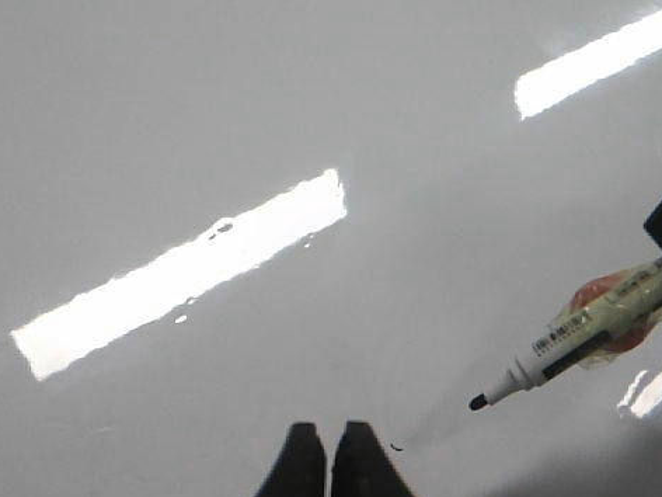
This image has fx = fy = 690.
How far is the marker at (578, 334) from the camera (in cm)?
24.1
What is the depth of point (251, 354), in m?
0.314
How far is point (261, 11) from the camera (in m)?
0.427
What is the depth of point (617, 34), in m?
0.491
